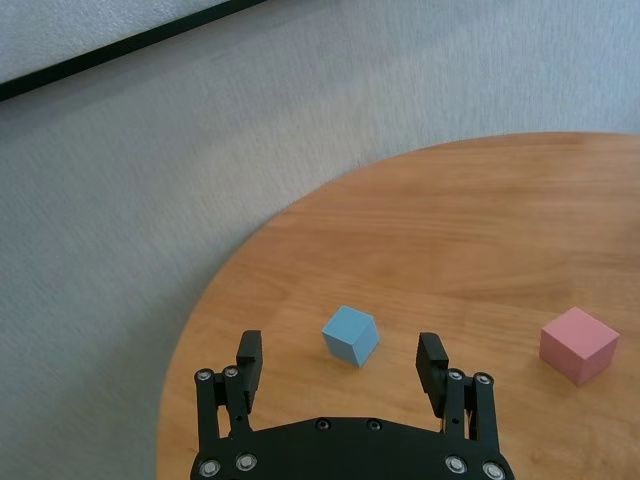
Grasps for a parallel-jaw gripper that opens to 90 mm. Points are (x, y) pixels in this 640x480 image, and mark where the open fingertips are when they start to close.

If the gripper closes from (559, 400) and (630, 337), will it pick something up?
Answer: Yes

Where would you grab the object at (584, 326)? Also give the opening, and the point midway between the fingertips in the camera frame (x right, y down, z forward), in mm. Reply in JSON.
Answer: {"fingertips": [[541, 386], [608, 324]], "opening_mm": 71, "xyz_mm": [173, 73, 258]}

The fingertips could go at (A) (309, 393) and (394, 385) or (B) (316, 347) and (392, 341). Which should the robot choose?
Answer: B

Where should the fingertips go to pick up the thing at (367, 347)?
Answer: [[325, 366], [379, 321]]

